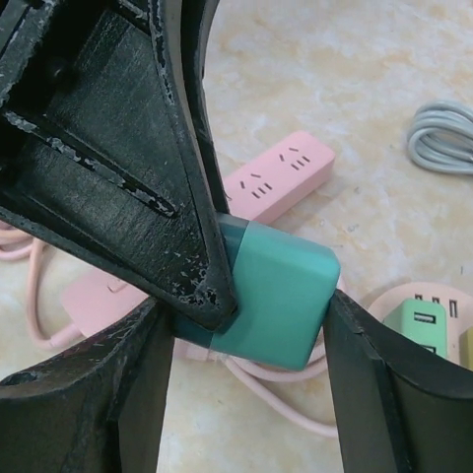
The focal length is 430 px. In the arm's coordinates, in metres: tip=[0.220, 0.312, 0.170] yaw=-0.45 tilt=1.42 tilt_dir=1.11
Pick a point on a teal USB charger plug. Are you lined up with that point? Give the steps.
Teal USB charger plug: pixel (285, 268)
Going straight down, the gripper lands at: (254, 298)
Error right in the image ≈ 0.007 m
Error up in the image ≈ -0.001 m
Image right, in the arm's axes = (cos(yaw), sin(yaw)) = (cos(-0.45), sin(-0.45)) = (0.900, -0.435)
Image up, in the arm's axes = (-sin(yaw), cos(yaw)) = (0.435, 0.900)
Move = error right × image right + error up × image up = 0.007 × (0.900, -0.435) + (-0.001) × (0.435, 0.900) = (0.006, -0.004) m
Goal = tip + move = (0.220, 0.312) + (0.006, -0.004) = (0.226, 0.308) m
Length of the move = √(0.006² + (-0.004)²) = 0.007 m
Lined up (within 0.02 m)? 0.007 < 0.02, so yes
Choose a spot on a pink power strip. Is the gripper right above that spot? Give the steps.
Pink power strip: pixel (267, 186)
Going straight down, the gripper lands at: (254, 298)
Error right in the image ≈ 0.013 m
Error up in the image ≈ 0.144 m
Image right, in the arm's axes = (cos(yaw), sin(yaw)) = (cos(-0.45), sin(-0.45)) = (0.900, -0.435)
Image up, in the arm's axes = (-sin(yaw), cos(yaw)) = (0.435, 0.900)
Move = error right × image right + error up × image up = 0.013 × (0.900, -0.435) + 0.144 × (0.435, 0.900) = (0.074, 0.124) m
Goal = tip + move = (0.220, 0.312) + (0.074, 0.124) = (0.294, 0.436) m
Length of the move = √(0.074² + 0.124²) = 0.144 m
Lined up (within 0.02 m)? 0.144 ≥ 0.02, so no
